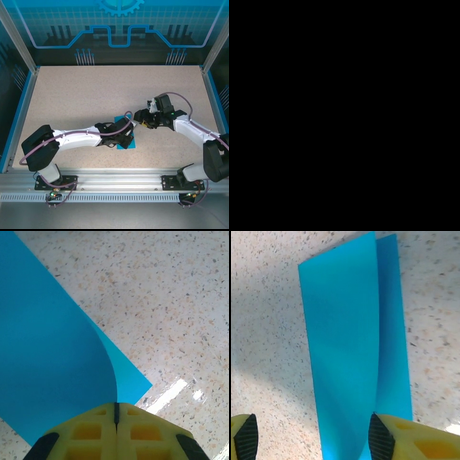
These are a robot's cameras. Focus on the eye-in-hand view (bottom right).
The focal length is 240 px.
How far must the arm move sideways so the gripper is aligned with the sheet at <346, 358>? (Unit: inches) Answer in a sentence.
The side-to-side move that centers the gripper on the sheet at <346, 358> is 1in right.

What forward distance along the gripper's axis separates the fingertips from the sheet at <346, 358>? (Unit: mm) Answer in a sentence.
For the fingertips to be even with the sheet at <346, 358>, the arm must advance 110mm.

